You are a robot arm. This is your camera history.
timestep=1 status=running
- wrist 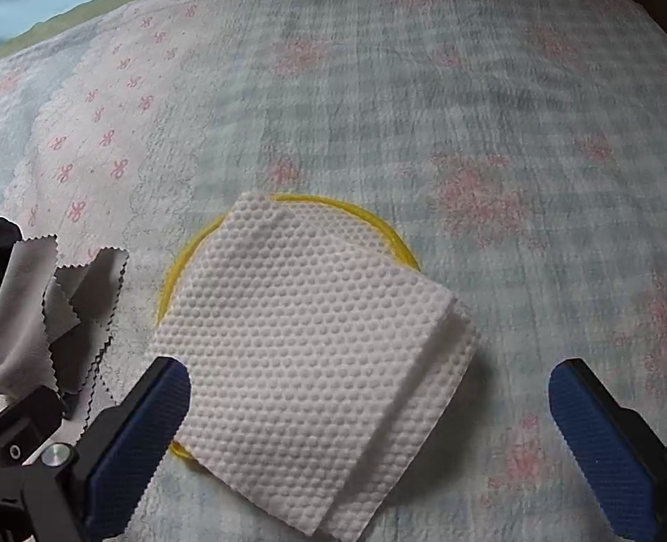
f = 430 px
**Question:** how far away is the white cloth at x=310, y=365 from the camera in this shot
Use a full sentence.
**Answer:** From the lens, the white cloth at x=310, y=365 is about 14.2 centimetres away.

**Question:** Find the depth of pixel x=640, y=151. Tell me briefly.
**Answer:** The picture puts pixel x=640, y=151 at a depth of 18.6 centimetres.

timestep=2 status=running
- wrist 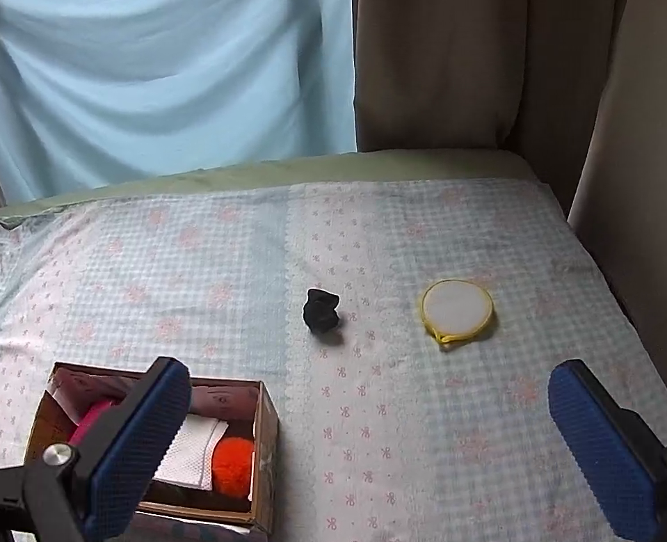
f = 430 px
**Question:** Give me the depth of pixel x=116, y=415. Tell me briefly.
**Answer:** The distance between the lens and pixel x=116, y=415 is 8.5 centimetres.

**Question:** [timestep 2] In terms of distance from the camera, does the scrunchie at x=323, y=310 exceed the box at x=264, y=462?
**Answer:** Yes

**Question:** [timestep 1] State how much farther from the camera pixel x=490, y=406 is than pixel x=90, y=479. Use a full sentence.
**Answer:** Subtracting the depth of pixel x=90, y=479 from that of pixel x=490, y=406 gives 8.0 centimetres.

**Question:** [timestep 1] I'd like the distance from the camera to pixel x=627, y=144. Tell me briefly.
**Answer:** By my estimate, pixel x=627, y=144 is 19.0 centimetres from the camera.

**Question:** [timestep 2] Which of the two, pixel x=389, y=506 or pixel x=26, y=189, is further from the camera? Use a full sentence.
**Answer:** Between pixel x=389, y=506 and pixel x=26, y=189, the greater distance from the camera belongs to pixel x=26, y=189.

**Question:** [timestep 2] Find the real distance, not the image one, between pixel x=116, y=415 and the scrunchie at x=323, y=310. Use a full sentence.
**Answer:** distance from pixel x=116, y=415 to the scrunchie at x=323, y=310 is roughly 54.3 centimetres

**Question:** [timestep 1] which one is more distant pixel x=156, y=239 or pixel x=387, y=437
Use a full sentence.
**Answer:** Of pixel x=156, y=239 and pixel x=387, y=437, the more distant from the viewpoint is pixel x=156, y=239.

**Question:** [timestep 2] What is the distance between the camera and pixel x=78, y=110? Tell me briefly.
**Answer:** The distance between the lens and pixel x=78, y=110 is 104.2 centimetres.

